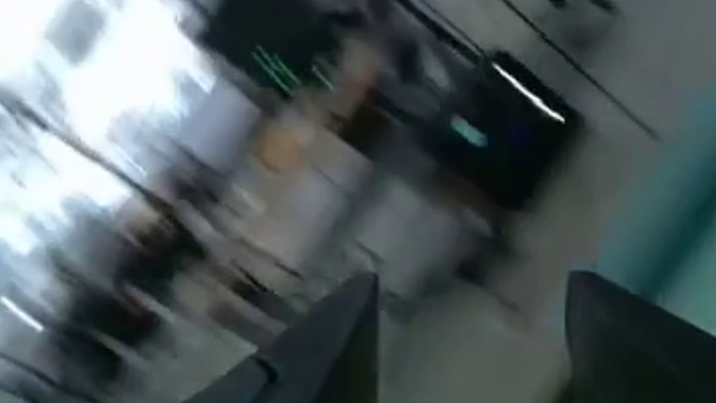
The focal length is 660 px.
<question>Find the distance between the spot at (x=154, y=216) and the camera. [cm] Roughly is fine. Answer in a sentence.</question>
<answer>The spot at (x=154, y=216) has a depth from the camera of 326 centimeters.</answer>
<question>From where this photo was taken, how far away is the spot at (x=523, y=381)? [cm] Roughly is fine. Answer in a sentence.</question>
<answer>The camera sees the spot at (x=523, y=381) at a depth of 199 centimeters.</answer>
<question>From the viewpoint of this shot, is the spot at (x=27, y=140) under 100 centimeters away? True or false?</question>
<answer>false</answer>
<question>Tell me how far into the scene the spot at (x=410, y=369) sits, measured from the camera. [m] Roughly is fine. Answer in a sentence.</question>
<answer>The spot at (x=410, y=369) has a depth from the camera of 2.68 meters.</answer>
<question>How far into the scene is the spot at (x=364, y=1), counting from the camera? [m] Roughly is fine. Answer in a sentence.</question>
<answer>The depth of the spot at (x=364, y=1) is 3.07 meters.</answer>
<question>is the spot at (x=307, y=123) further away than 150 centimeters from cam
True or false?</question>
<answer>true</answer>
